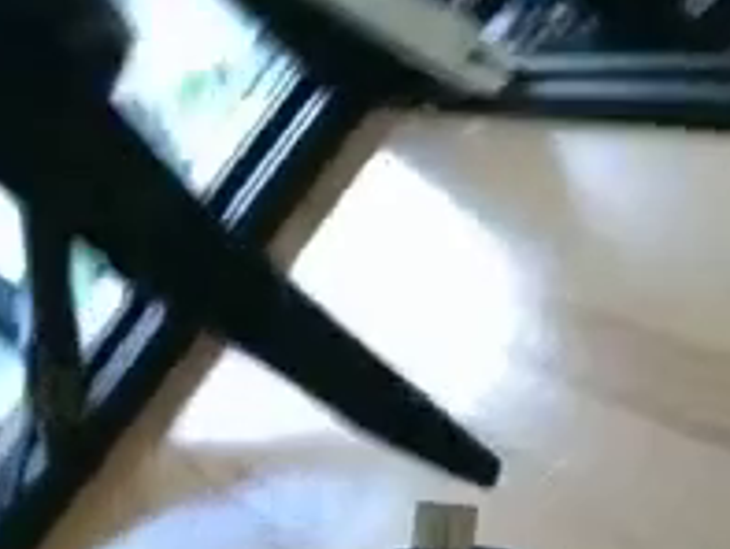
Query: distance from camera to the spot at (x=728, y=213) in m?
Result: About 0.357 m from the camera.
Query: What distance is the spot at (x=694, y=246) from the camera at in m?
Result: About 0.357 m.
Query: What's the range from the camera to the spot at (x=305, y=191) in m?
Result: The spot at (x=305, y=191) sits about 0.594 m away.
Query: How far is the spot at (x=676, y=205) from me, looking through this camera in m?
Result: Approximately 0.377 m.
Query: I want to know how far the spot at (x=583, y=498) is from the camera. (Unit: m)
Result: Approximately 0.322 m.
